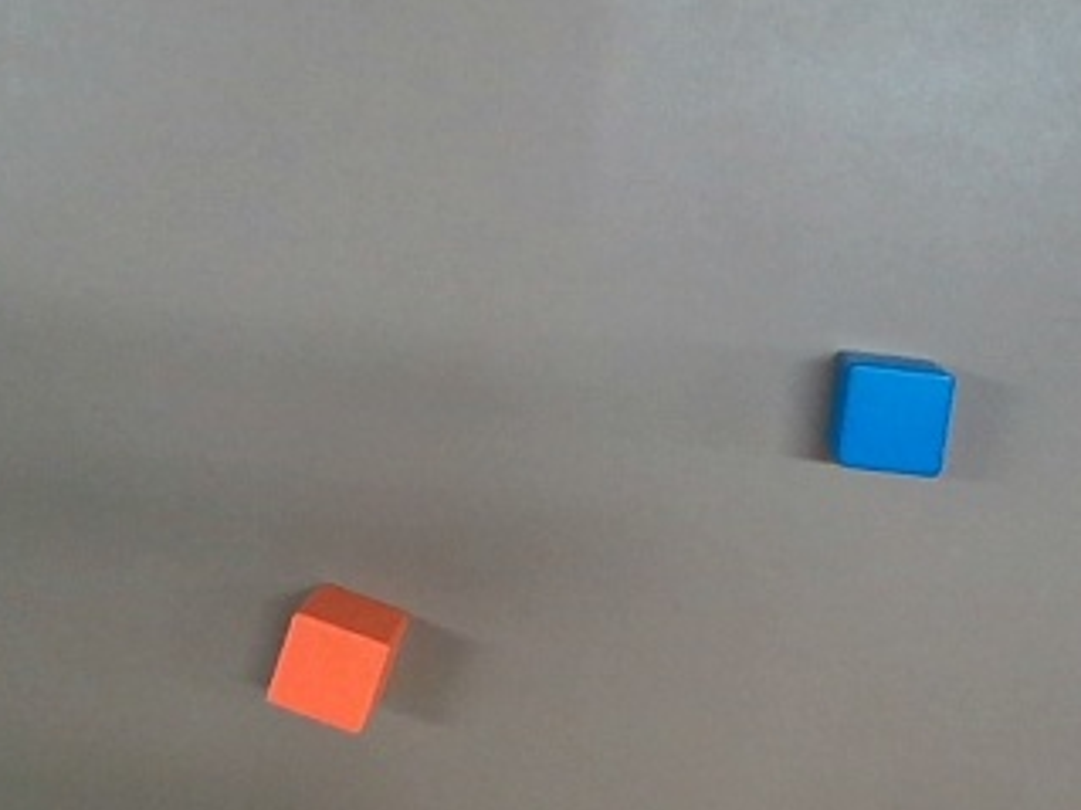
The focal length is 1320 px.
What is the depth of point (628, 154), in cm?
64.0
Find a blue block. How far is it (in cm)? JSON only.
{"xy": [896, 401], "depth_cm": 61.0}
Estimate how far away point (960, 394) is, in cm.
65.8
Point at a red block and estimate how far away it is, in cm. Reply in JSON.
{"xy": [343, 638], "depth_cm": 63.6}
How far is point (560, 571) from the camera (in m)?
0.68
